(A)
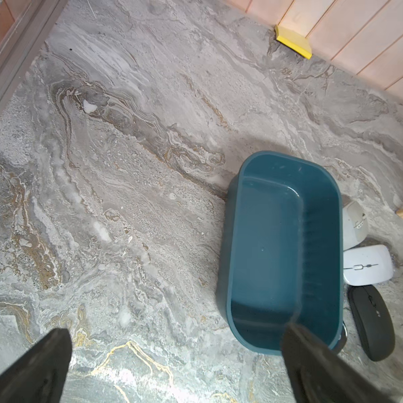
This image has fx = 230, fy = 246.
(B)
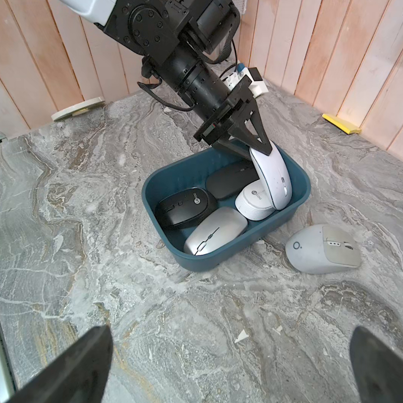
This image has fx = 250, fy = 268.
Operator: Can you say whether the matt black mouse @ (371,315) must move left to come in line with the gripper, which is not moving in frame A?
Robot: yes
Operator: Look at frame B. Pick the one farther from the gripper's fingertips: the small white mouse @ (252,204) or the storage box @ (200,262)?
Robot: small white mouse
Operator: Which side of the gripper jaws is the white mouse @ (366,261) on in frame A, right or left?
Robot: right
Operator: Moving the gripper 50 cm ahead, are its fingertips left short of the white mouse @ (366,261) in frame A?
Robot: no
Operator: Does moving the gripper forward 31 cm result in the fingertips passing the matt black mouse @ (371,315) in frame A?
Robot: yes
